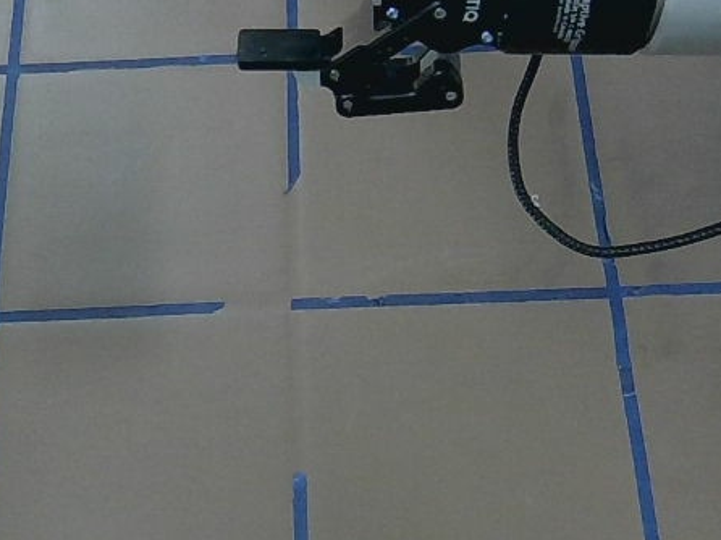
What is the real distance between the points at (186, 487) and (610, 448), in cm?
31.1
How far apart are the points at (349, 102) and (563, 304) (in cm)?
40.1
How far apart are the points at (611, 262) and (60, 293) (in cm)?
43.5
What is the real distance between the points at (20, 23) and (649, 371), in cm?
61.4
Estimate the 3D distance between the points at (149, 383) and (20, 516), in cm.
13.7
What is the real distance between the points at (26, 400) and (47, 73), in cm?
30.4
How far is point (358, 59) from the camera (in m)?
0.506
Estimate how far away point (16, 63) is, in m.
0.992
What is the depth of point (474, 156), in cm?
93.2
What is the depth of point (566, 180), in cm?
91.5
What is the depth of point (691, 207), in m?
0.911
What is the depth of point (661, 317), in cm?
86.4
